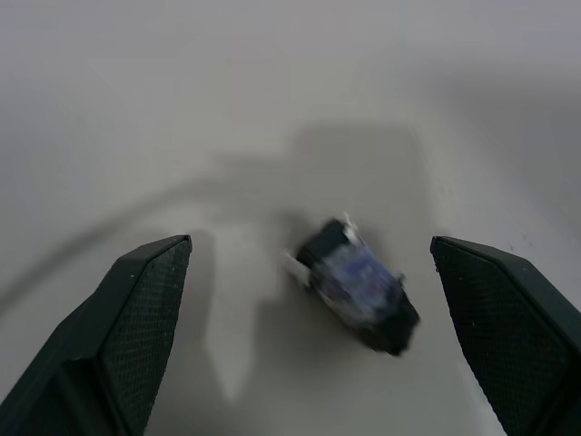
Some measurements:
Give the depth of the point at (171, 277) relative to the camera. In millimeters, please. 87 mm
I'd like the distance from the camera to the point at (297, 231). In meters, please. 0.125 m
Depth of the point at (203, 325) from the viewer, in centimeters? 11.2 cm
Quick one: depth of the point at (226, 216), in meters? 0.125 m
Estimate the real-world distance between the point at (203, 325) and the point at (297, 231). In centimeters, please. 4.4 cm
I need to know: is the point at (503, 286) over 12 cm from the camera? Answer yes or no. no
